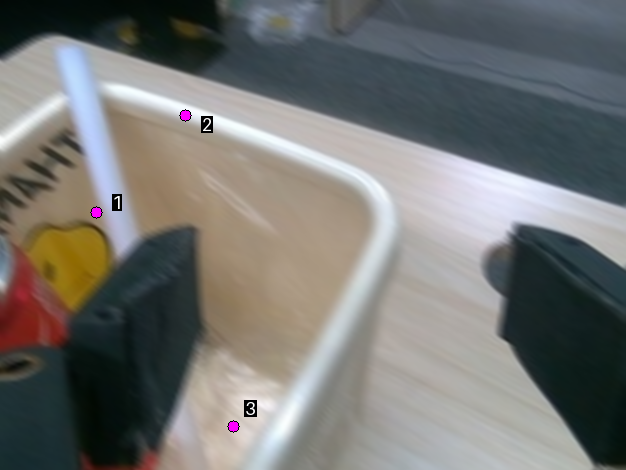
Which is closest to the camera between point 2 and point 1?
Point 2
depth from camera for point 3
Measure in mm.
262 mm
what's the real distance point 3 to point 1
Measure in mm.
128 mm
